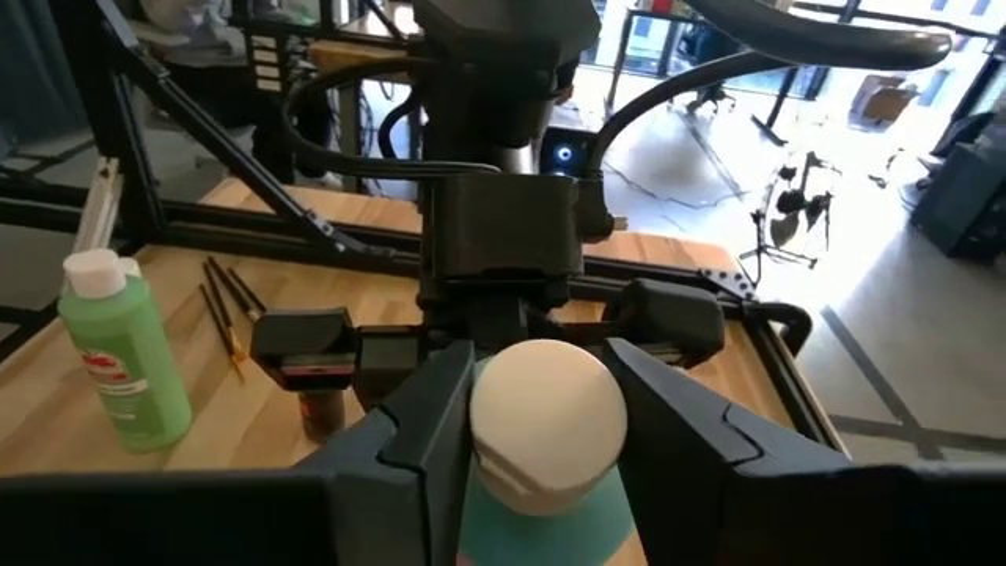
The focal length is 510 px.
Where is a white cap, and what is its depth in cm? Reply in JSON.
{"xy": [91, 268], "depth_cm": 31.2}
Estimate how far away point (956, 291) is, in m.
2.448
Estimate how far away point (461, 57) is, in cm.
17.6
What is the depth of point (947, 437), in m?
1.663
